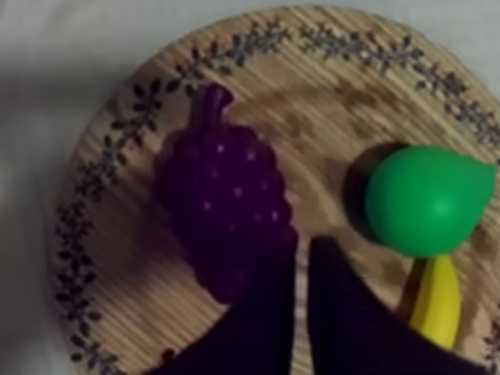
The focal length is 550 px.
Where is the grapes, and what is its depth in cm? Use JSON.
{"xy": [226, 202], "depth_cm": 27.8}
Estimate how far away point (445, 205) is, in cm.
29.1
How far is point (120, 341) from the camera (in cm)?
30.5
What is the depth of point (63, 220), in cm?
30.2
